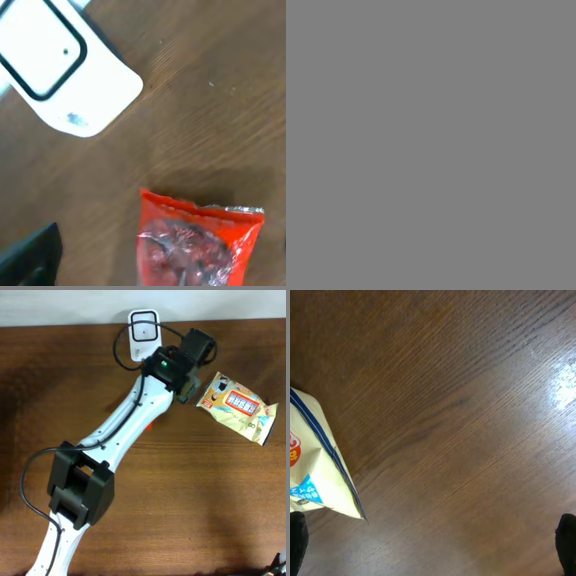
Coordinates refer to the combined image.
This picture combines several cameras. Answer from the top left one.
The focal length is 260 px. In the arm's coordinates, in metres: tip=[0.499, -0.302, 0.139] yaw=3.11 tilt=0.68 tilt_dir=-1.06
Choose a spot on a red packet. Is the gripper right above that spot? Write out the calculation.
Red packet: pixel (200, 238)
Going straight down, the gripper lands at: (237, 199)
Error right in the image ≈ -0.026 m
Error up in the image ≈ -0.029 m
Image right, in the arm's axes = (cos(yaw), sin(yaw)) = (cos(3.11), sin(3.11)) = (-1.000, 0.032)
Image up, in the arm's axes = (-sin(yaw), cos(yaw)) = (-0.032, -1.000)
Move = error right · image right + error up · image up = -0.026 · (-1.000, 0.032) + (-0.029) · (-0.032, -1.000) = (0.027, 0.028) m
Goal = tip + move = (0.499, -0.302) + (0.027, 0.028) = (0.526, -0.274) m
Length of the move = √(0.027² + 0.028²) = 0.039 m
Lined up (within 0.02 m)? 0.039 ≥ 0.02, so no
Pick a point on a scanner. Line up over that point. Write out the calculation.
Scanner: pixel (51, 67)
Going straight down, the gripper lands at: (237, 199)
Error right in the image ≈ -0.147 m
Error up in the image ≈ 0.114 m
Image right, in the arm's axes = (cos(yaw), sin(yaw)) = (cos(3.11), sin(3.11)) = (-1.000, 0.032)
Image up, in the arm's axes = (-sin(yaw), cos(yaw)) = (-0.032, -1.000)
Move = error right · image right + error up · image up = -0.147 · (-1.000, 0.032) + 0.114 · (-0.032, -1.000) = (0.143, -0.119) m
Goal = tip + move = (0.499, -0.302) + (0.143, -0.119) = (0.642, -0.421) m
Length of the move = √(0.143² + (-0.119)²) = 0.186 m
Lined up already (within 0.02 m)? 0.186 ≥ 0.02, so no
